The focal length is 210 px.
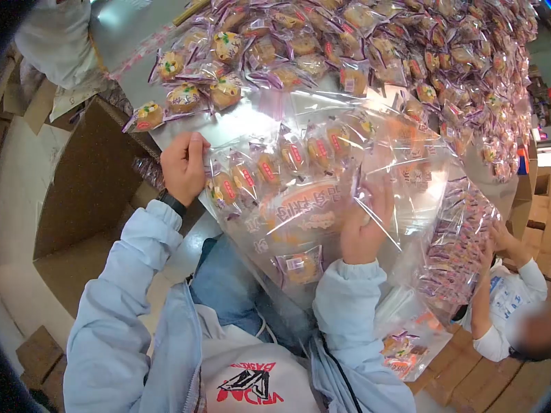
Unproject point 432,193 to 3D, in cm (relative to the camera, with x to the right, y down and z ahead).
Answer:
(37.6, -3.0, 40.9)

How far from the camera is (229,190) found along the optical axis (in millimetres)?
305

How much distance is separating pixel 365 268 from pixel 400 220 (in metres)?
0.19

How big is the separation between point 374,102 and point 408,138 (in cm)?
10.9

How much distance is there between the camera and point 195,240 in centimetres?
115.7

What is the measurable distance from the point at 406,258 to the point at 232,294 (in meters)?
0.41

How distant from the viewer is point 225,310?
407 mm

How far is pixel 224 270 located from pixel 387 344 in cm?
42.4

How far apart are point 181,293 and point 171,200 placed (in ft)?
0.67

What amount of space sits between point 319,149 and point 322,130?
0.178 ft

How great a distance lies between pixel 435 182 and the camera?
16.21 inches

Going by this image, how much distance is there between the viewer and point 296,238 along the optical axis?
0.38 meters

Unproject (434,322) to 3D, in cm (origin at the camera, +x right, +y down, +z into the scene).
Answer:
(45.8, 34.8, 42.2)

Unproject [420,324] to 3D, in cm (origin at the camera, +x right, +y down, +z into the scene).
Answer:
(39.9, 33.5, 42.0)

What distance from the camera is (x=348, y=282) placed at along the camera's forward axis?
0.29 meters

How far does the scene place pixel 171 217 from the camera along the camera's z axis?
0.29m

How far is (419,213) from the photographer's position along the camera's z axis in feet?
1.34

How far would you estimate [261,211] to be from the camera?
36.7cm
